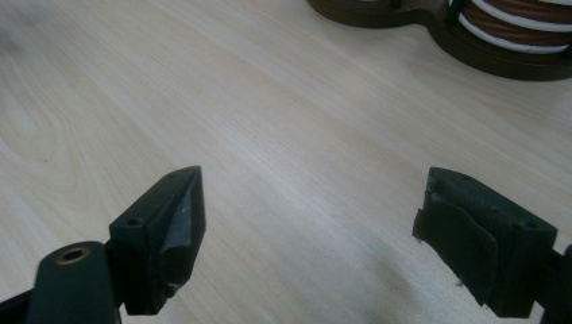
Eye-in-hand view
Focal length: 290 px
| true distance the spot at pixel 221,266 to the spot at pixel 316,273 | 1.6 inches |
| camera-to-spot at pixel 221,266 distance | 5.0 inches |
| sensor-to-spot at pixel 38,74 distance | 8.4 inches |
| the spot at pixel 327,114 distance to camera | 6.5 inches |
